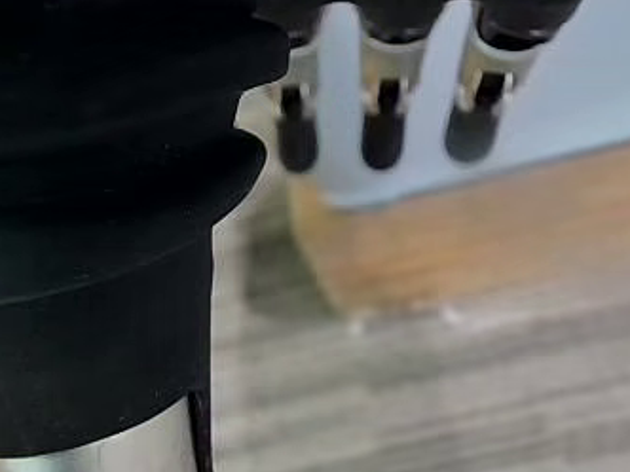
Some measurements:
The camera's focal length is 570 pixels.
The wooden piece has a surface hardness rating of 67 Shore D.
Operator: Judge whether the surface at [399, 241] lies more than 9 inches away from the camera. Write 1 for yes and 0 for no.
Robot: 1
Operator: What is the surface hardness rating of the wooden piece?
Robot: 67 Shore D
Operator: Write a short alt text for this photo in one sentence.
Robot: A blurry close-up from a robot's wrist shows black and silver hardware in front of a pale panel, a wooden piece and a grey streaked surface.
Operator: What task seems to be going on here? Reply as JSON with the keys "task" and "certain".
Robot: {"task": "unclear; the gripper is near a pale panel and a wooden piece, with no object clearly being held", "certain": false}
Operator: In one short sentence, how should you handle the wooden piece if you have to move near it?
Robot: Approach it slowly and avoid knocking or scraping its edges and corner.
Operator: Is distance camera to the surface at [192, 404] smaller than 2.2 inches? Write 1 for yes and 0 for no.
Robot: 0
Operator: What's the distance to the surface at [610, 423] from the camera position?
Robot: The camera's distance to the surface at [610, 423] comes out to 21.0 inches.
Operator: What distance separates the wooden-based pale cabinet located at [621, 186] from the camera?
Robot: The camera sees the wooden-based pale cabinet located at [621, 186] at a depth of 19.8 inches.
